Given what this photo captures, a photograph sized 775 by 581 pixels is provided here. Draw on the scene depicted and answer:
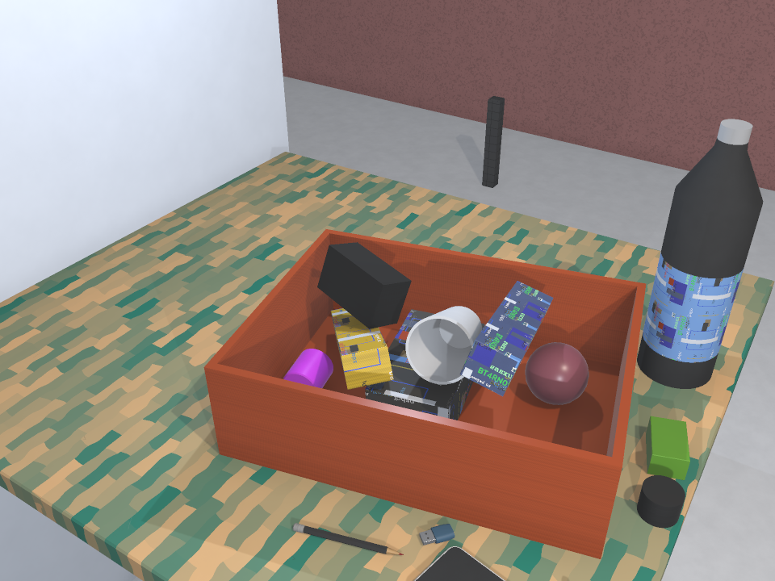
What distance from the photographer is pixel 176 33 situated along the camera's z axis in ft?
3.869

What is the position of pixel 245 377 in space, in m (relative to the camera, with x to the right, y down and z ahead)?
(-0.138, 0.084, 0.730)

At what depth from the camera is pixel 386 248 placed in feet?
3.121

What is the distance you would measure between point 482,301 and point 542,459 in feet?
1.044

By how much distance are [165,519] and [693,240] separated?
0.610m

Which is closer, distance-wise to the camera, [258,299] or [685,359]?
[685,359]

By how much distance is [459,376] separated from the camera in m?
0.773

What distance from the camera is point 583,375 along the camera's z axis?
2.730 feet

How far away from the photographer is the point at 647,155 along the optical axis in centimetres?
315.6

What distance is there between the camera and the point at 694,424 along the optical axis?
84.3 centimetres

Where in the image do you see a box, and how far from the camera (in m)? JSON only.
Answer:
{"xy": [361, 351], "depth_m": 0.773}

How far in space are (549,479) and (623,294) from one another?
294mm

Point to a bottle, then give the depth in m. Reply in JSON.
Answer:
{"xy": [701, 262], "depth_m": 0.802}

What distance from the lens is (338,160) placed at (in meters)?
3.187

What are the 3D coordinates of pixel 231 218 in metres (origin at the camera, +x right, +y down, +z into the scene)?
(-0.261, -0.121, 1.261)

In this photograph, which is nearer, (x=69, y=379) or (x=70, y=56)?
(x=69, y=379)

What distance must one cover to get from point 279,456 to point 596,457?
0.320 metres

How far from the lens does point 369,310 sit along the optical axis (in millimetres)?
836

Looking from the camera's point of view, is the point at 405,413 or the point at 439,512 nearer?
the point at 405,413
